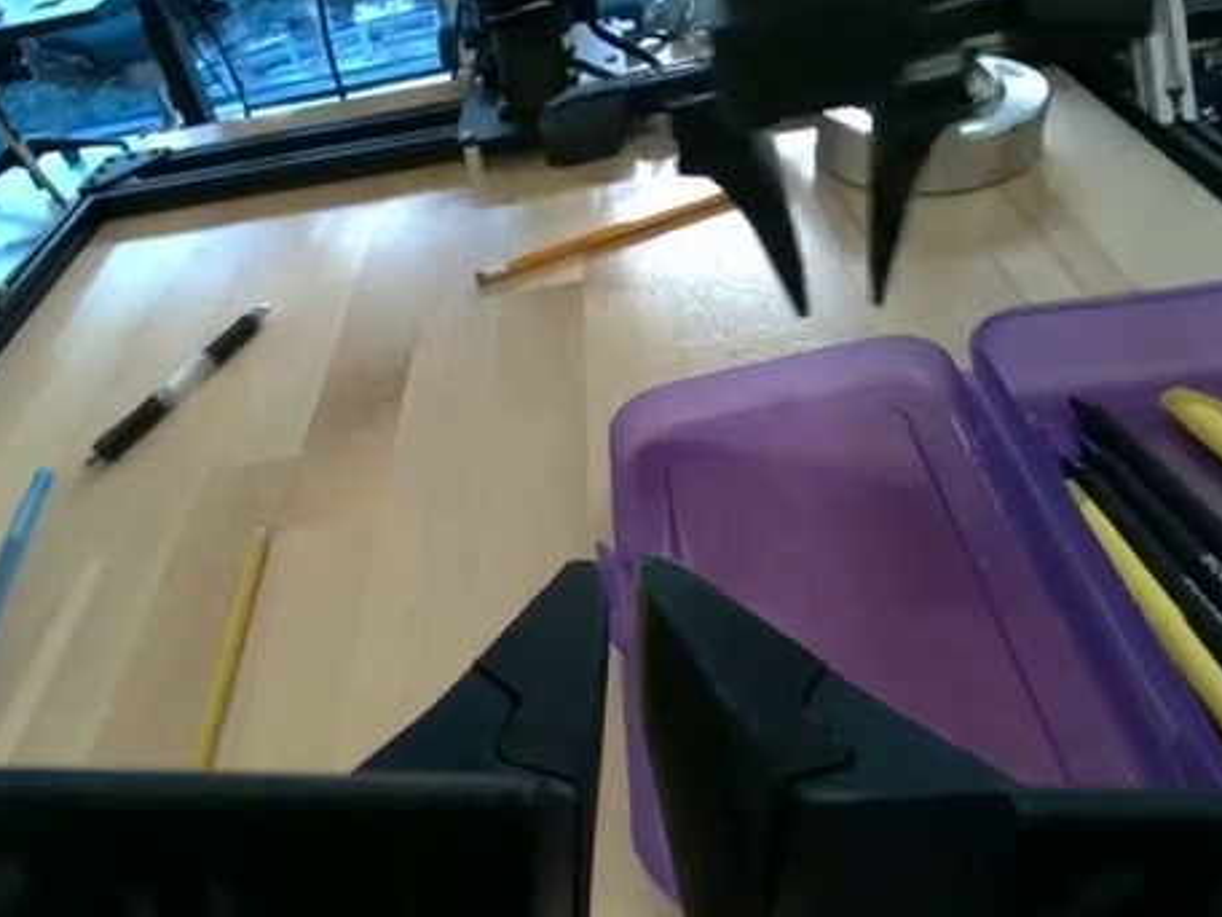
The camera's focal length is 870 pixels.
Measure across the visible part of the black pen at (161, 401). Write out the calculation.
Physical size: about 14.1 cm
Edge pixels: (87, 466), (270, 308)
Size in the image = sqrt((270 - 87)^2 + (466 - 308)^2) = 242 px
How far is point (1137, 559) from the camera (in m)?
0.28
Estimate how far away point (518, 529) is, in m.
0.36
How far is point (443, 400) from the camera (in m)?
0.44
